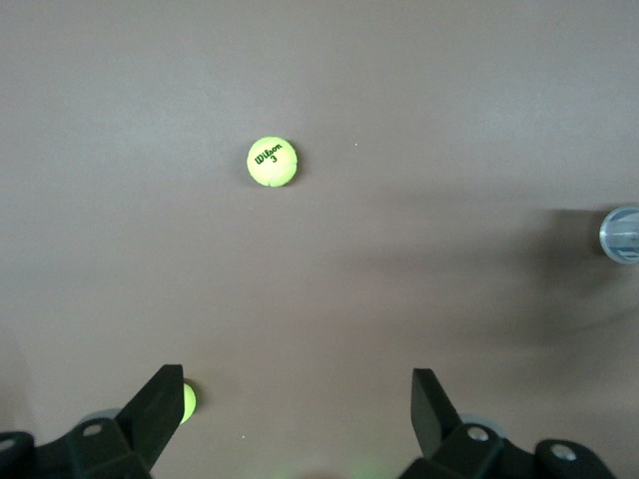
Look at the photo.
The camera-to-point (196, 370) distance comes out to 643 millimeters.
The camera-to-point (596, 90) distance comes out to 554 millimeters.
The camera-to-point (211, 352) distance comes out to 637 millimeters.
